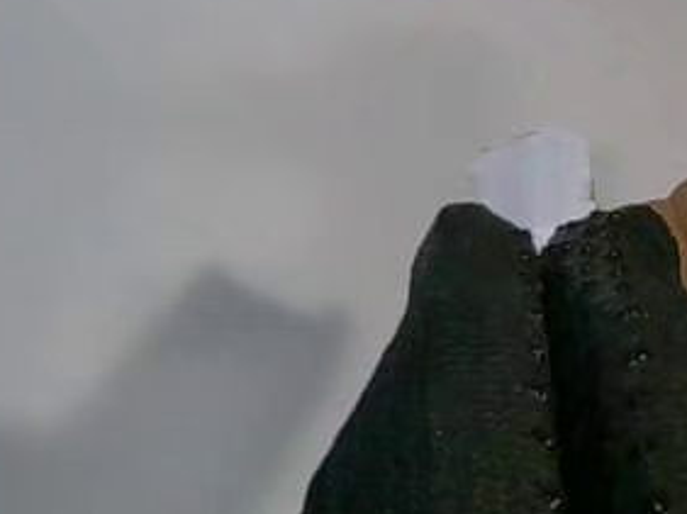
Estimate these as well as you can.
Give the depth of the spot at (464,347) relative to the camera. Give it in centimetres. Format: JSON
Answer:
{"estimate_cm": 7.0}
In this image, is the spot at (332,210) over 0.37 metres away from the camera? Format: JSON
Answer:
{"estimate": false}
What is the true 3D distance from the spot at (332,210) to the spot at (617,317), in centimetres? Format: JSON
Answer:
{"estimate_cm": 18.1}
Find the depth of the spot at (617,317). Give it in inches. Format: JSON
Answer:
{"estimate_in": 2.9}
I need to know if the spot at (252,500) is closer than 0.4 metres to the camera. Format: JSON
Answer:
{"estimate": true}
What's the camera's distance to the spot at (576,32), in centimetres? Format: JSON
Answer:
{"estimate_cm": 33.7}
